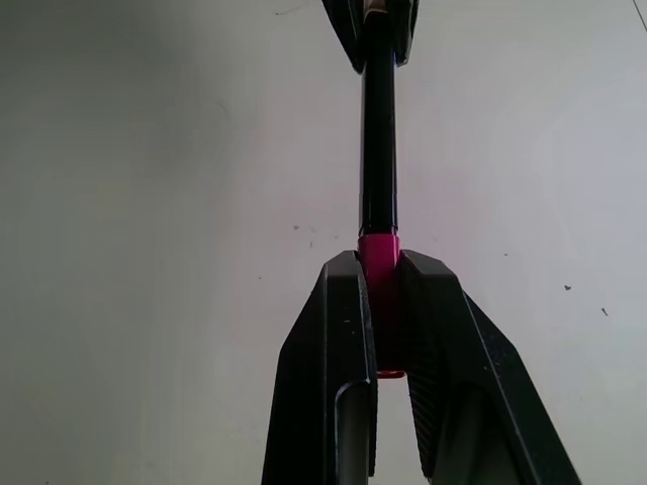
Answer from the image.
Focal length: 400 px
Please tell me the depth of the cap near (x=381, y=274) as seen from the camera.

About 9.2 cm.

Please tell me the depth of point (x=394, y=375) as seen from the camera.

About 8.9 cm.

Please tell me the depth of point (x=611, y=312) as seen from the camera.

About 18.8 cm.

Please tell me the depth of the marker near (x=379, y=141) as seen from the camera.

About 10.2 cm.

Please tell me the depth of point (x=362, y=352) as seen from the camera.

About 6.2 cm.

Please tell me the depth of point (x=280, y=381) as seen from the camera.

About 6.3 cm.

